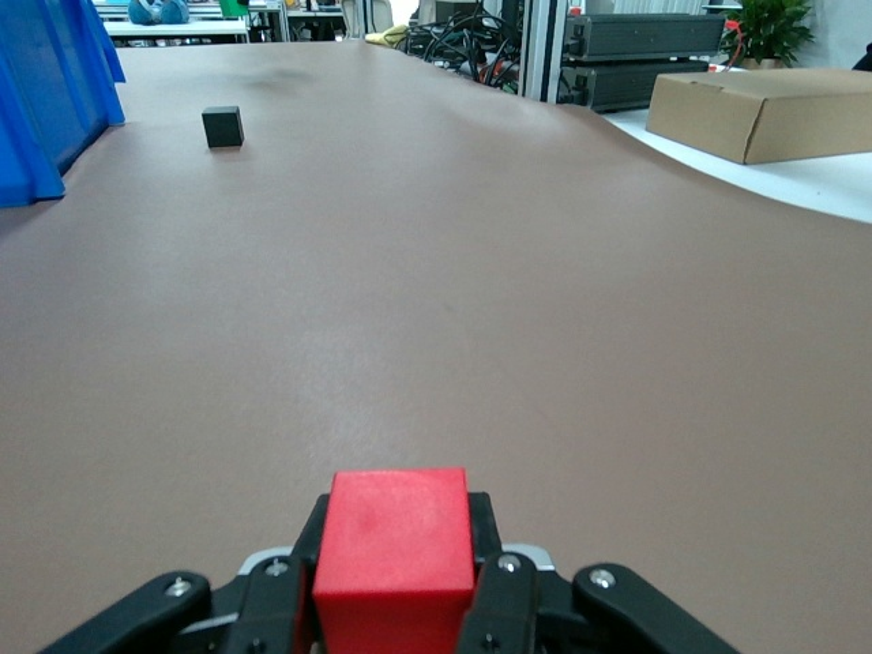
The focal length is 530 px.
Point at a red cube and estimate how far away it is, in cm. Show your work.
Location: (395, 575)
Edges: (318, 561), (472, 561)
Size in the image = 472 - 318 = 154 px
Actual size ≈ 3.3 cm
Depth = focal length * actual size / size in the image = 530 * 3.3 / 154 = 11.4 cm
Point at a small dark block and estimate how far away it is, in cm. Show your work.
Location: (222, 121)
Edges: (206, 130), (242, 123)
Size in the image = sqrt((242 - 206)^2 + (130 - 123)^2) = 37 px
Actual size ≈ 3.8 cm
Depth = focal length * actual size / size in the image = 530 * 3.8 / 37 = 54.4 cm
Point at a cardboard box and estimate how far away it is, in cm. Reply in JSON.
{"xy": [755, 116], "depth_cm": 53.1}
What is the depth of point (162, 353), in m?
0.250
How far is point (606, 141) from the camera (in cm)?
59.8
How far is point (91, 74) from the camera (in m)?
0.589
